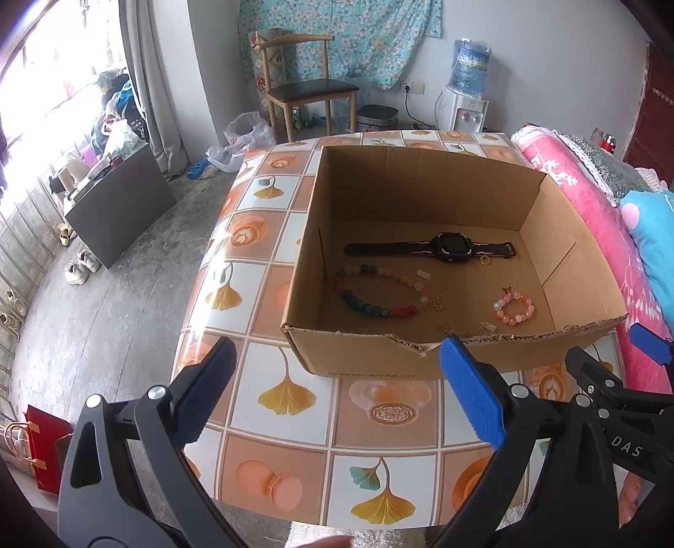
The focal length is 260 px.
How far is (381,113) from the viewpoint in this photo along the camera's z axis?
1351 mm

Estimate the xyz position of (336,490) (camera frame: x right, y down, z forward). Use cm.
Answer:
(-0.2, 18.9, 15.9)

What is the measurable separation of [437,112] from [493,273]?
1.821m

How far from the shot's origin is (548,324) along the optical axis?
237 millimetres

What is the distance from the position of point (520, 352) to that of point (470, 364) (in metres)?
0.116

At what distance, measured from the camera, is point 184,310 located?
81.2 centimetres

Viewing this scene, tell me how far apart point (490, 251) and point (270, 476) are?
359 millimetres

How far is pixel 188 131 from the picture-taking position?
1251 mm

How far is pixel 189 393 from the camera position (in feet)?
0.219

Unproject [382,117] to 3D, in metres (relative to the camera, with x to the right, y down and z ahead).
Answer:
(0.254, -0.877, 1.311)

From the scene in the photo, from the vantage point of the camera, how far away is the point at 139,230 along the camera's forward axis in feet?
3.427

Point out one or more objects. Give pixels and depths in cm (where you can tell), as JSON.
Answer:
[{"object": "black wristwatch", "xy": [447, 247], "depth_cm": 29.7}, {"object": "small pink bead bracelet", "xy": [513, 310]}, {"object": "brown cardboard box", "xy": [362, 354], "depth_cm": 15.7}, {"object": "multicoloured bead bracelet", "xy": [371, 304]}, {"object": "tile-patterned counter", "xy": [270, 236], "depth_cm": 34.0}]

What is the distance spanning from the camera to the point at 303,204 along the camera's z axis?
381 mm

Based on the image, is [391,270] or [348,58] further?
[348,58]

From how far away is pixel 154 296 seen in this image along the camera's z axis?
0.842 metres

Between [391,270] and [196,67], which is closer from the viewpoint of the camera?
[391,270]

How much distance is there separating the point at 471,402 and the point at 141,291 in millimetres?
1173

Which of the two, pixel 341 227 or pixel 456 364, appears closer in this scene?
pixel 456 364
